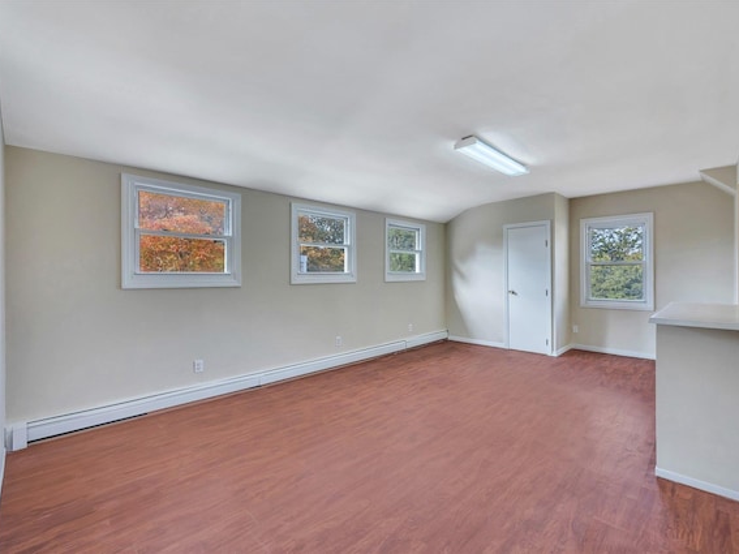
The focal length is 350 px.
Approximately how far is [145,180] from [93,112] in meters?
0.90

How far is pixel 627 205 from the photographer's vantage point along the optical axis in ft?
16.4

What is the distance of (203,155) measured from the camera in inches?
130

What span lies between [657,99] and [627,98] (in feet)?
0.78

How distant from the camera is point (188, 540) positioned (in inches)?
69.1

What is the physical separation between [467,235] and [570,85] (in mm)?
4031

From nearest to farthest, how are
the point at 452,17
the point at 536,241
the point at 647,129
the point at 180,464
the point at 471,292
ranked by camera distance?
the point at 452,17 < the point at 180,464 < the point at 647,129 < the point at 536,241 < the point at 471,292

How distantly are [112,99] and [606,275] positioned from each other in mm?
6115

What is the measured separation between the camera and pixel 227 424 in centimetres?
308

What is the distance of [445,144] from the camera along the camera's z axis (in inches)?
131

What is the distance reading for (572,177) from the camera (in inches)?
172

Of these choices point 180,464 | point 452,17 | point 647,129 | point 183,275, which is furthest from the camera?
point 183,275

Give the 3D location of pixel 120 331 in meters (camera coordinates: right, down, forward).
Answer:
(-2.20, 0.49, 3.26)

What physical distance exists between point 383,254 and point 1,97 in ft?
13.9

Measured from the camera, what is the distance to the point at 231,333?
3.92 metres

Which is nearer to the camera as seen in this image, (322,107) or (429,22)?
(429,22)

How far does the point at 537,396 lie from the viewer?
11.6ft

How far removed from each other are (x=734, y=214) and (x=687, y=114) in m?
2.57

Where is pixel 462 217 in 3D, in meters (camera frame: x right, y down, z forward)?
(1.70, -1.09, 6.36)

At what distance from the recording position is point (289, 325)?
4425 mm

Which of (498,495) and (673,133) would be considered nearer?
(498,495)

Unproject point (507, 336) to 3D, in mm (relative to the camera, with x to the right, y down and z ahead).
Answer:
(2286, 988, 5698)

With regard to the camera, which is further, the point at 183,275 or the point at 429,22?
the point at 183,275
